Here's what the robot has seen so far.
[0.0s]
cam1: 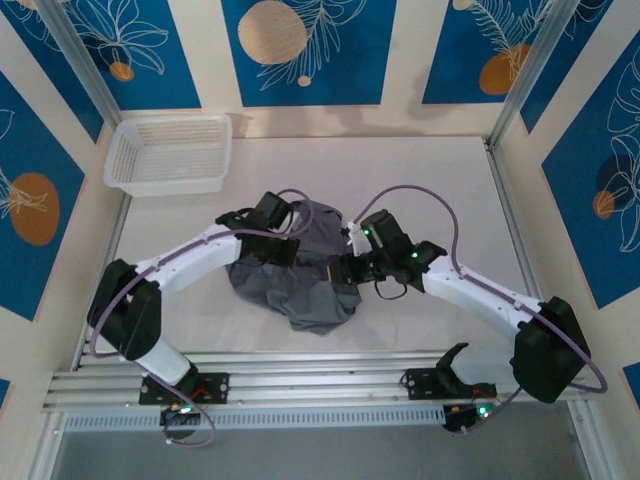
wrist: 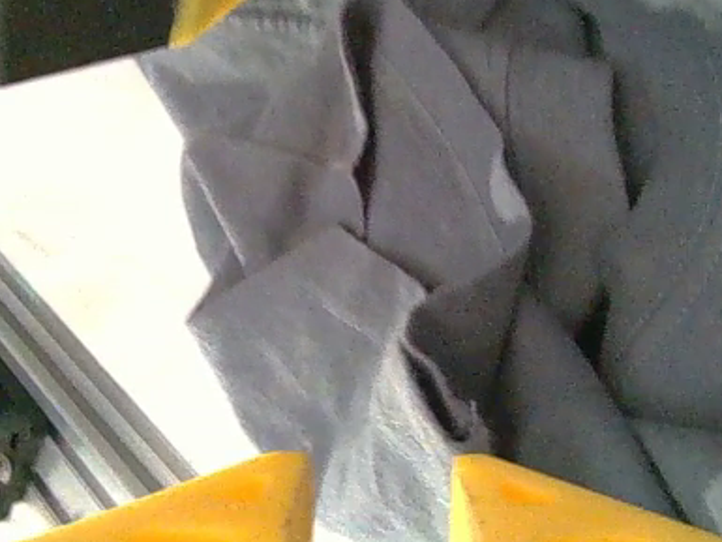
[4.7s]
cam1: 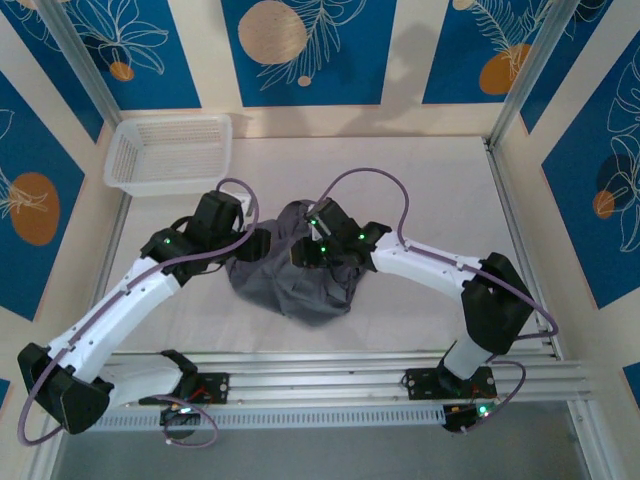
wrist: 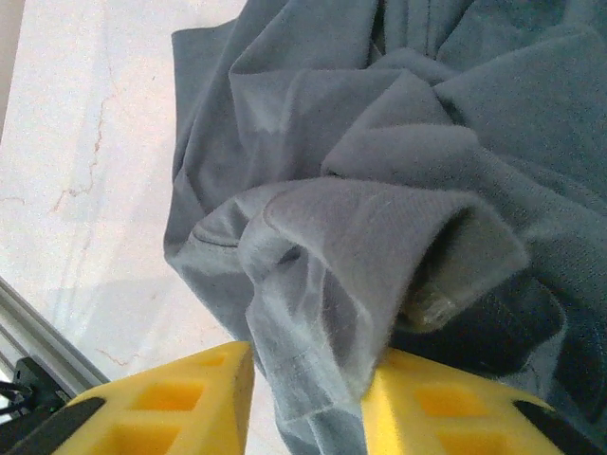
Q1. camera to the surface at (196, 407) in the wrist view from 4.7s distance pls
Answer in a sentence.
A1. The camera sees the surface at (196, 407) in the wrist view from 4.7s at a depth of 63 millimeters.

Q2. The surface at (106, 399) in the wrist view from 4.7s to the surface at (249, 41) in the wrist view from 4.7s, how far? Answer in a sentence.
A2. Taking depth into account, the surface at (106, 399) in the wrist view from 4.7s and the surface at (249, 41) in the wrist view from 4.7s are 223 millimeters apart.

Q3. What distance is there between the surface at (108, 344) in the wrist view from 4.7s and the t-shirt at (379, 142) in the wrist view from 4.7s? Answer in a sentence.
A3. The segment joining the surface at (108, 344) in the wrist view from 4.7s and the t-shirt at (379, 142) in the wrist view from 4.7s has a length of 316 millimeters.

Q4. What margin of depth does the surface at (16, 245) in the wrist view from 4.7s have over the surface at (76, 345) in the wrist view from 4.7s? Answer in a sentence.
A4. Depth-wise, the surface at (16, 245) in the wrist view from 4.7s exceeds the surface at (76, 345) in the wrist view from 4.7s by 65 millimeters.

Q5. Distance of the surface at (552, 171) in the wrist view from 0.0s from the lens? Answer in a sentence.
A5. Along the camera's viewing axis, the surface at (552, 171) in the wrist view from 0.0s is 172 millimeters out.

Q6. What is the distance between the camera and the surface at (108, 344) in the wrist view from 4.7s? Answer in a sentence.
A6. The surface at (108, 344) in the wrist view from 4.7s has a depth from the camera of 332 millimeters.

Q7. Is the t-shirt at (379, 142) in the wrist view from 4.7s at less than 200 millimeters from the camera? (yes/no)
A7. yes

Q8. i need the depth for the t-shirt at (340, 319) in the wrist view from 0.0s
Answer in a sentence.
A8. Relative to the camera, the t-shirt at (340, 319) in the wrist view from 0.0s sits at a depth of 189 millimeters.

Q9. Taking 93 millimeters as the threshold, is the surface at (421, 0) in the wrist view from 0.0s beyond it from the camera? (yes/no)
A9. yes

